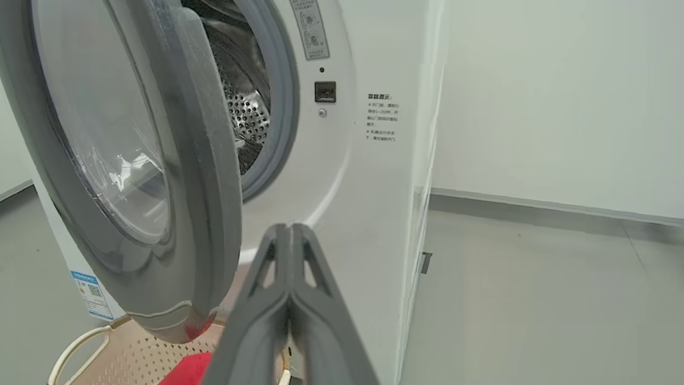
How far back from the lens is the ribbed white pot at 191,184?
Ribbed white pot not visible
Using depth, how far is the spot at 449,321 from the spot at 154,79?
70.5 cm
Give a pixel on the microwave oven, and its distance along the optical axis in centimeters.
Not found
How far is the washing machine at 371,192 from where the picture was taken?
43.6 cm
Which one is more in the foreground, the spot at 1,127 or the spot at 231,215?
The spot at 231,215
